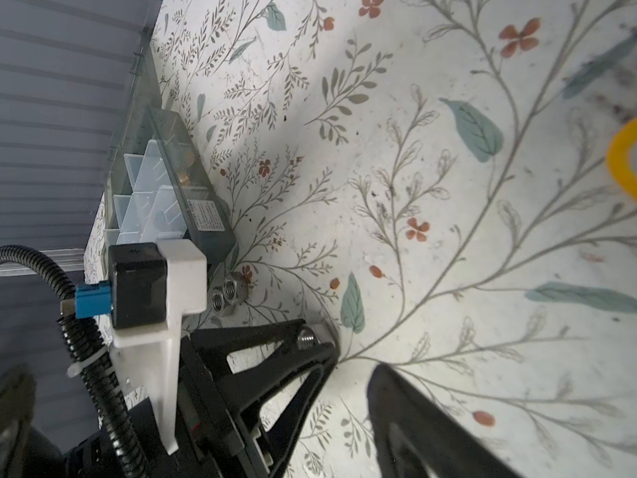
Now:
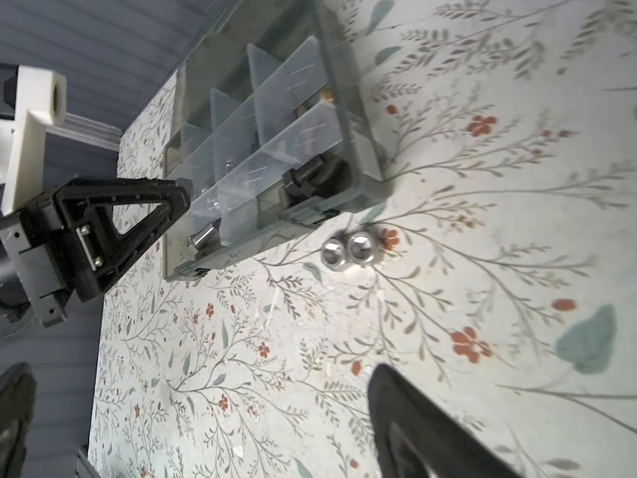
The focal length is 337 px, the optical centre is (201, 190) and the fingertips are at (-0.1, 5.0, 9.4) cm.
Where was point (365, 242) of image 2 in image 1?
[233, 283]
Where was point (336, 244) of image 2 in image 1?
[220, 293]
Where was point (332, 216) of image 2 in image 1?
[214, 269]
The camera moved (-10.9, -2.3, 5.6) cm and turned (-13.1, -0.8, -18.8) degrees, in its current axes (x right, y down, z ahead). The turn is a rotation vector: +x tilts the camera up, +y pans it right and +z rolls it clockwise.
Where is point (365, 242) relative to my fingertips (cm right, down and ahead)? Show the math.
In image 1: (233, 283)
Lens distortion: small
Without the rotation = (233, 283) rotated by (13.1, 0.8, 18.8) degrees = (218, 211)
Shift in x = 218 − 365 = -147 px
Pixels from centre = 218 − 201 = 17 px
Depth = (focal length × move right − pixels from centre × move ahead) ÷ shift = (337 × (-10.9) − 17 × 5.6) ÷ (-147) = (-3673.3 − 95.2) ÷ (-147) = -3768.5 ÷ (-147) = 25.6 cm
Right of the camera ≈ 12.5 cm
Down from the camera ≈ 3.7 cm
Offset = (right, down, depth) − fingertips = (12.5, 3.7, 25.6) − (-0.1, 5.0, 9.4) = (12.6, -1.3, 16.2) cm
Would the fingertips close on that exact spot? no
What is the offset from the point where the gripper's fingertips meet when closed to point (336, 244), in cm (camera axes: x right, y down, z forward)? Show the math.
In image 1: (220, 293)
Lens distortion: small
Without the rotation = (220, 293) rotated by (13.1, 0.8, 18.8) degrees = (203, 216)
Shift in x = 203 − 336 = -133 px
Pixels from centre = 203 − 201 = 2 px
Depth = (focal length × move right − pixels from centre × move ahead) ÷ shift = (337 × (-10.9) − 2 × 5.6) ÷ (-133) = (-3673.3 − 11.2) ÷ (-133) = -3684.5 ÷ (-133) = 27.7 cm
Right of the camera ≈ 11.2 cm
Down from the camera ≈ 4.2 cm
Offset = (right, down, depth) − fingertips = (11.2, 4.2, 27.7) − (-0.1, 5.0, 9.4) = (11.3, -0.8, 18.3) cm
Would the fingertips close on that exact spot? no
